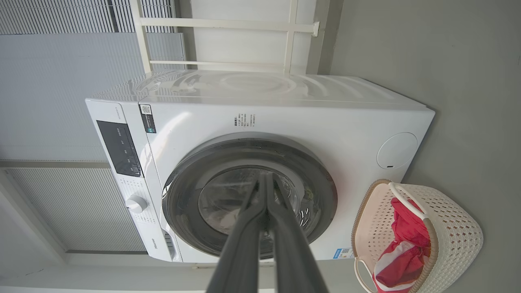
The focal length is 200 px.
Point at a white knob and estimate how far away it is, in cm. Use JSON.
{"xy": [136, 204], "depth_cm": 54.4}
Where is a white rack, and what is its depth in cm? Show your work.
Position in the image: (288, 27)
Edge pixels: (137, 37), (293, 37)
Size in the image = 293 − 137 = 156 px
Real size ≈ 74.2 cm
Depth = focal length × real size / size in the image = 200 × 74.2 / 156 = 95.1 cm
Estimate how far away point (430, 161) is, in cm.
45.3
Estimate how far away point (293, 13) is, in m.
0.93
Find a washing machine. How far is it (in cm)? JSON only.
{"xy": [200, 128], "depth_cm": 42.7}
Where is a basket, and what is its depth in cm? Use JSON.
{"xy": [453, 228], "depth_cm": 32.7}
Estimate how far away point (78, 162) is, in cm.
126.8
